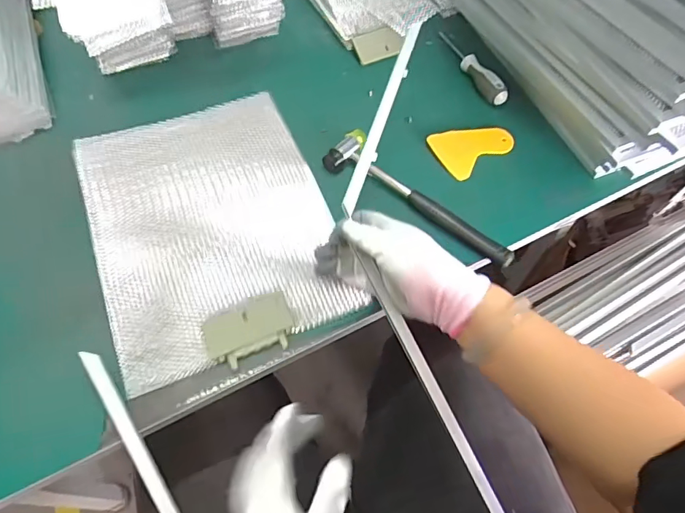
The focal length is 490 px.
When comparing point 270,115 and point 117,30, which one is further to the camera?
point 270,115

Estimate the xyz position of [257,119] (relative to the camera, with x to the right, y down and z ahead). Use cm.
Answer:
(-10.9, -17.6, 63.2)

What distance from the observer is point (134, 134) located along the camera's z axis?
0.609 meters

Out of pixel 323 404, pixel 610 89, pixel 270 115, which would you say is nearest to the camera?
pixel 610 89

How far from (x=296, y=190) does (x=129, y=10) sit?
0.266 m

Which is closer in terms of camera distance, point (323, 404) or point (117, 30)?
point (117, 30)

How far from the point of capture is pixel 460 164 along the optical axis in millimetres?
595

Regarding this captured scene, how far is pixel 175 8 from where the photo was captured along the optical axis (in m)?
0.645

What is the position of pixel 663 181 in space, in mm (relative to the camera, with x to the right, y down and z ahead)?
(703, -164, 1073)

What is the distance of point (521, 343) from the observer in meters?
0.390

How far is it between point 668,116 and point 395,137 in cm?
30.4

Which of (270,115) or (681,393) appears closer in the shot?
(270,115)

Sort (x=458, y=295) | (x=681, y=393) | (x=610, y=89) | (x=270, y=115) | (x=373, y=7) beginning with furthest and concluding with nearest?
1. (x=681, y=393)
2. (x=373, y=7)
3. (x=270, y=115)
4. (x=610, y=89)
5. (x=458, y=295)

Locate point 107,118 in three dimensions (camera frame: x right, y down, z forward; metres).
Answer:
(-0.311, -0.183, 0.650)

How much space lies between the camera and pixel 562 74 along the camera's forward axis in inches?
21.64

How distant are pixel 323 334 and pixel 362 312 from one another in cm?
4.5

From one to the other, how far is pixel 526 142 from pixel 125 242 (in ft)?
1.610

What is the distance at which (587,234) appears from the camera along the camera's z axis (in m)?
1.191

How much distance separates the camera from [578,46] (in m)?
0.505

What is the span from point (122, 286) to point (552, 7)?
1.754ft

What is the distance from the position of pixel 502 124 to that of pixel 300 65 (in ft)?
0.961

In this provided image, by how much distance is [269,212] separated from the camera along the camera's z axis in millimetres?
559

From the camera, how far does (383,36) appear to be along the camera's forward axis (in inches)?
27.04
